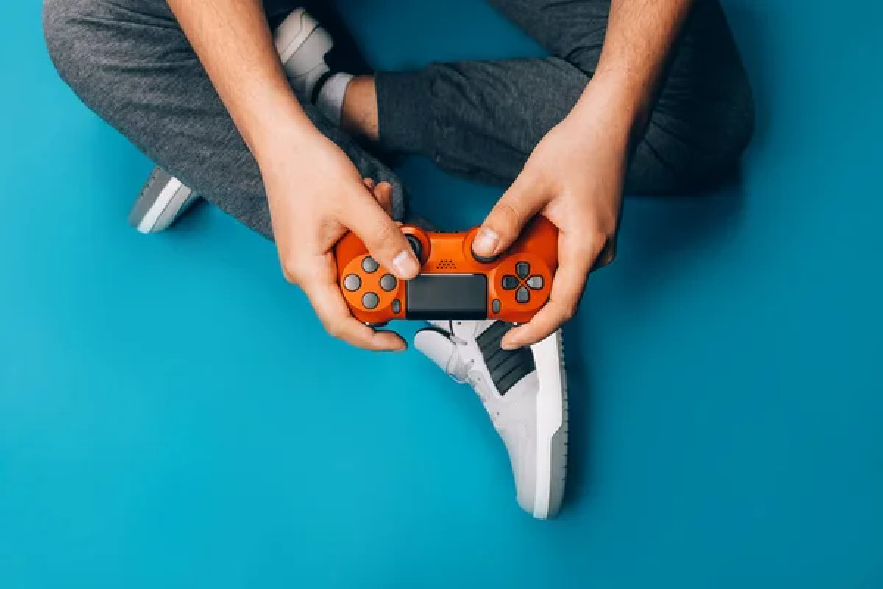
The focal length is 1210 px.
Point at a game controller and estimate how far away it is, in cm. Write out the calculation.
Pixel: (452, 279)
Edge pixels: (340, 284), (555, 270)
Apparent size = √((555 - 340)² + (284 - 270)²) = 215 px
True size ≈ 15.8 cm
Depth = focal length · true size / apparent size = 1210 · 15.8 / 215 = 88.9 cm
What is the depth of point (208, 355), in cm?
120.8
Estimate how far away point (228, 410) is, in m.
1.199
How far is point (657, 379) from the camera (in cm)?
119.2
